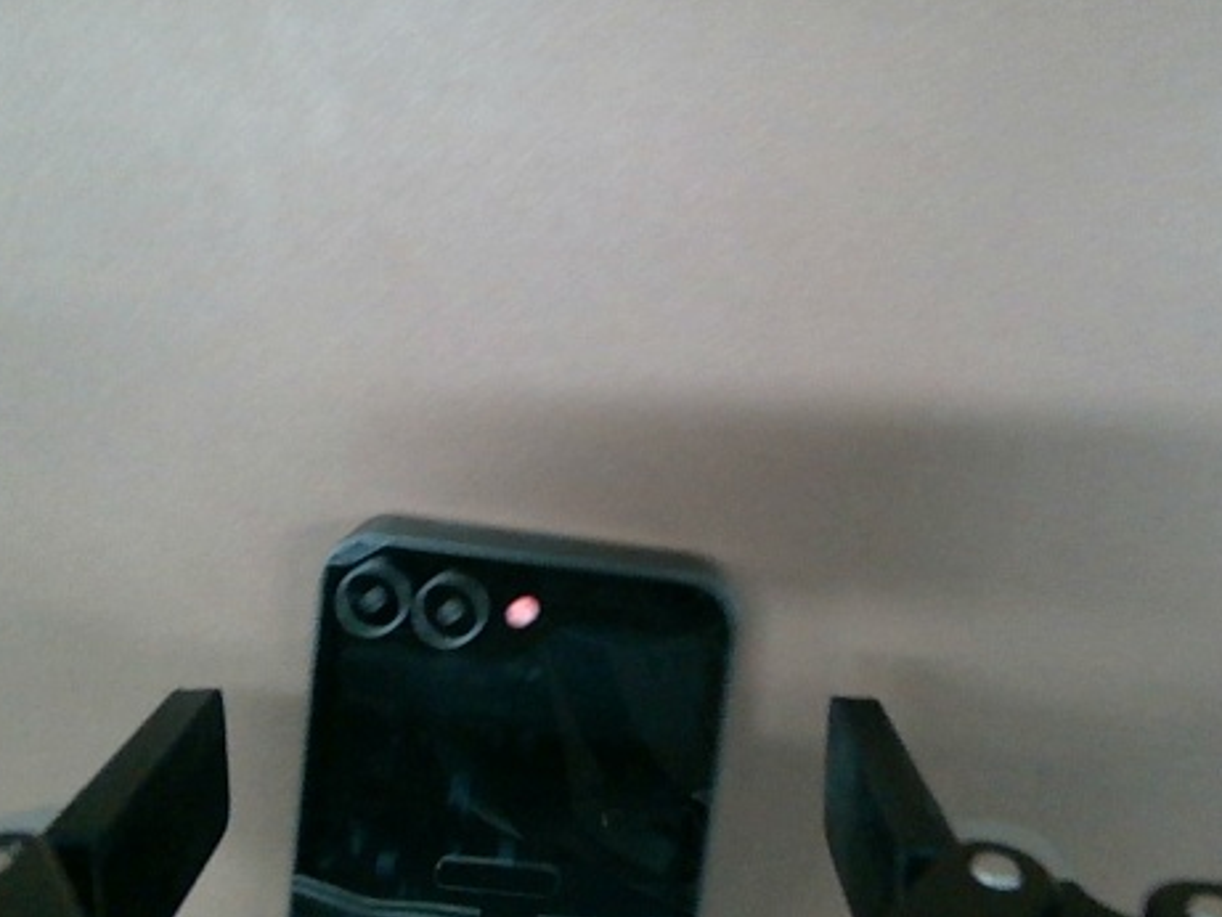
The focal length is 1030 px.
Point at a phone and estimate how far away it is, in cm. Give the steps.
Position in the image: (518, 714)
Opposite edges: (308, 744), (715, 783)
Apparent size = √((715 - 308)² + (783 - 744)²) = 409 px
Actual size ≈ 7.0 cm
Depth = focal length × actual size / apparent size = 1030 × 7.0 / 409 = 17.6 cm
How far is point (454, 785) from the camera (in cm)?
17.4
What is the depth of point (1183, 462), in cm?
17.7
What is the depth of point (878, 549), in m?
0.181
